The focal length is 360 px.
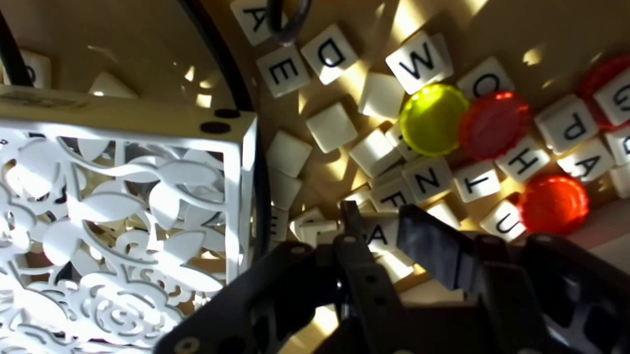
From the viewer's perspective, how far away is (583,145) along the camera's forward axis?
16.5 centimetres

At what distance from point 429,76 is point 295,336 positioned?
17.6 centimetres

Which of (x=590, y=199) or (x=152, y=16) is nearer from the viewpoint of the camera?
(x=152, y=16)

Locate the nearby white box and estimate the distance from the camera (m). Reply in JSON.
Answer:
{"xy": [110, 206], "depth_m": 0.138}

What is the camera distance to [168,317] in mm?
166

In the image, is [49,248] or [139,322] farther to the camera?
[139,322]

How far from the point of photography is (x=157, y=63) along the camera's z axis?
0.166 meters

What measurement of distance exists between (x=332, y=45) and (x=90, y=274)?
0.142 meters

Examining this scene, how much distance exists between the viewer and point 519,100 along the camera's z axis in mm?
154

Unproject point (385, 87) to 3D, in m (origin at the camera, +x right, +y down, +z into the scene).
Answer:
(0.030, -0.041, 0.162)

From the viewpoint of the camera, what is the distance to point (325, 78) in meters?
0.161

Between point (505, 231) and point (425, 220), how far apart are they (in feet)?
0.215

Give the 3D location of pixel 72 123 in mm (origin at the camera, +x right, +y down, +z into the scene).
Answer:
(-84, -19, 124)

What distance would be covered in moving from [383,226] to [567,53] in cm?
10.8

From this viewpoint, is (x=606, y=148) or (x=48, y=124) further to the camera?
(x=606, y=148)

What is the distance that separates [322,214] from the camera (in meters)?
0.191

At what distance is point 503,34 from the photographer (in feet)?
0.501

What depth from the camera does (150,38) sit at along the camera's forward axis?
161 millimetres
